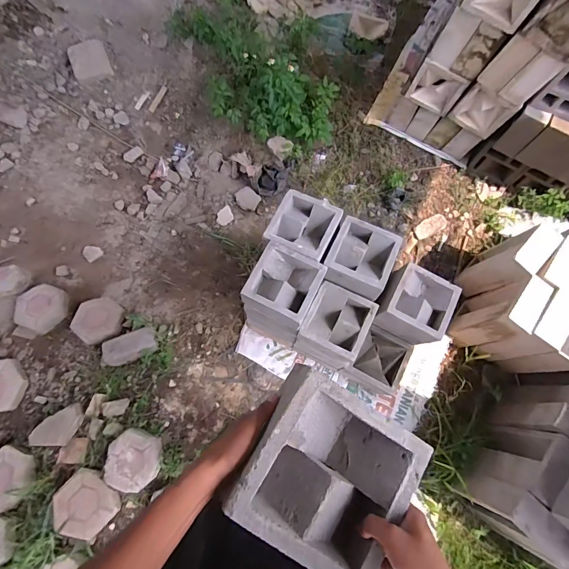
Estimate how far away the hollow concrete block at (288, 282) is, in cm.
108.5
